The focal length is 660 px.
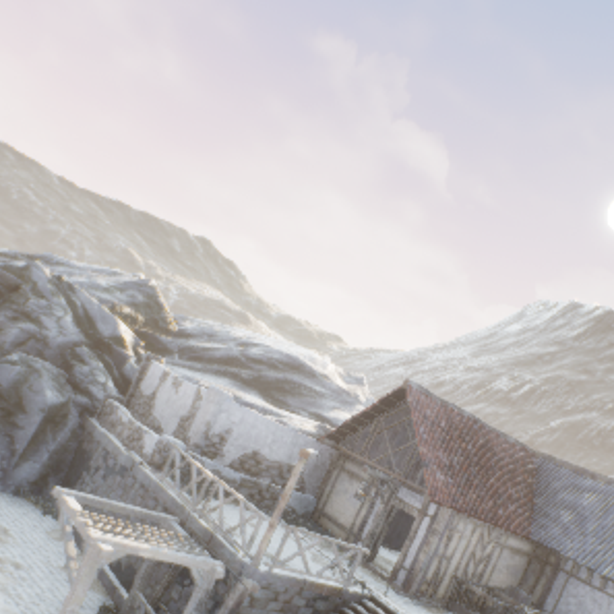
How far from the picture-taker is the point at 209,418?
21882 mm

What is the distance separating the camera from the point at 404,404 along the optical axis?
21.6 metres

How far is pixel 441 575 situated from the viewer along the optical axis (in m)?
18.9

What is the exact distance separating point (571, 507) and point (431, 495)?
6.86 m

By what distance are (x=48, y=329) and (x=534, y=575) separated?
20.9 m

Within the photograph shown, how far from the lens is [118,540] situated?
13.4m

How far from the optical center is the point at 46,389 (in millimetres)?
25641

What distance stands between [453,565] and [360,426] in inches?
227

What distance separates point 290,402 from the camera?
118 feet

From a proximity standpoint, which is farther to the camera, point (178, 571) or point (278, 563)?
point (178, 571)

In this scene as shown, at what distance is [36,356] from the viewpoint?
27047 mm

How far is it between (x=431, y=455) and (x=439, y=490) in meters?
1.21

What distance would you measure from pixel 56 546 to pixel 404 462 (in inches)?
440

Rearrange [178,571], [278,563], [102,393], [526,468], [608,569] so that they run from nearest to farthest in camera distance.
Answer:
[278,563]
[178,571]
[608,569]
[526,468]
[102,393]

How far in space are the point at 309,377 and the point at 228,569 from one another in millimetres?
23695

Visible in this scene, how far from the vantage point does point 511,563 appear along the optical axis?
20.7 m

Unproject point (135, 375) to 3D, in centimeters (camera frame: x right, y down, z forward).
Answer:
(-685, 305, 2736)

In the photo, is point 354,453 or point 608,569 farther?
point 354,453

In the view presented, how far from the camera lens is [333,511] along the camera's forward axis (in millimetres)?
22209

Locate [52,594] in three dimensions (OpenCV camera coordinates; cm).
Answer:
(-662, 761, 1676)

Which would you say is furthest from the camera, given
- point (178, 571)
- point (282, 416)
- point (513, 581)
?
point (282, 416)

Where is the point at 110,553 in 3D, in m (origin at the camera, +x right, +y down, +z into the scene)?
(-3.89, 4.99, 12.85)

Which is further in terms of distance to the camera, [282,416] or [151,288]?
[151,288]
